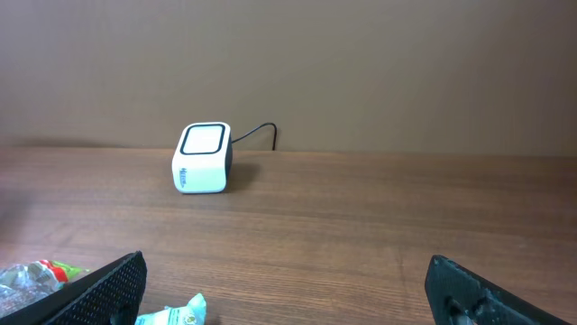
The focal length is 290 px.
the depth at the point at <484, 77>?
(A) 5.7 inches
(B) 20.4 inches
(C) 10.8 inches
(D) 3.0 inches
B
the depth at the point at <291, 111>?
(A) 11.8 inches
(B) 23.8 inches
B
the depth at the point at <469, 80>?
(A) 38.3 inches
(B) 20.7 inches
B
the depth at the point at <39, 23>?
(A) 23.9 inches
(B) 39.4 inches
A
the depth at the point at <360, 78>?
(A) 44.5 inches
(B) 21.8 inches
B
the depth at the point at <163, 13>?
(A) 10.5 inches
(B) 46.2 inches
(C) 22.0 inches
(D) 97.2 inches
C
